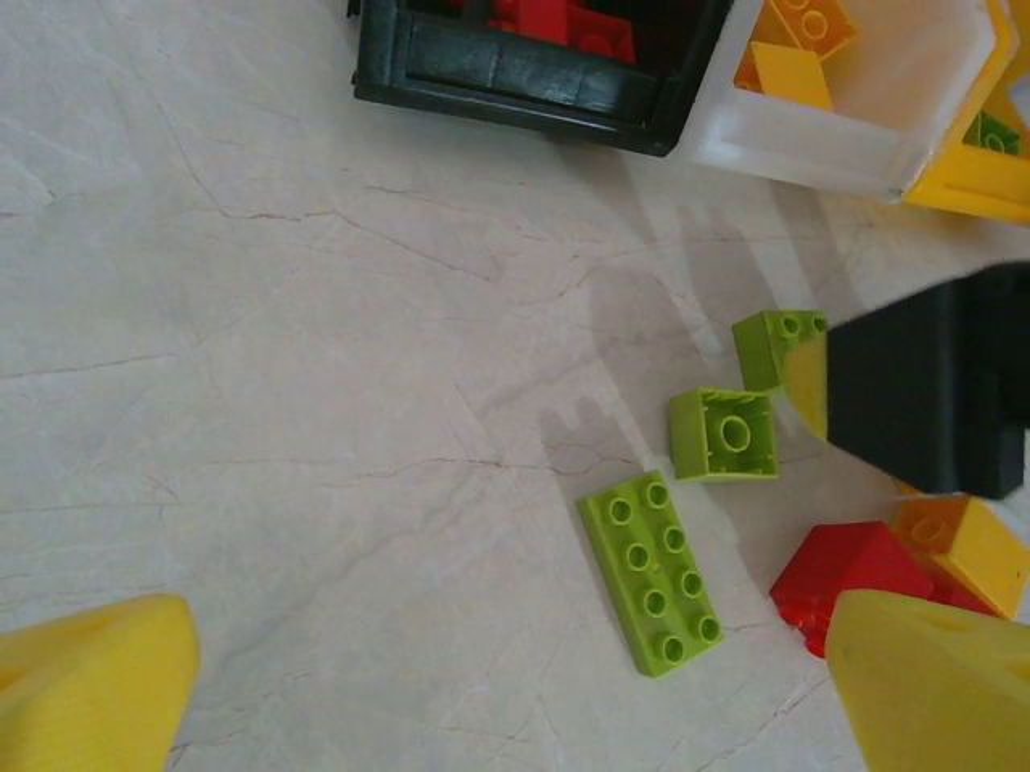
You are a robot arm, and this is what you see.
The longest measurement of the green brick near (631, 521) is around 6 cm.
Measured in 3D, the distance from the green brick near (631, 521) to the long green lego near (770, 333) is 10 cm.
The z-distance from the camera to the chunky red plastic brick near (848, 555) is 22 cm.
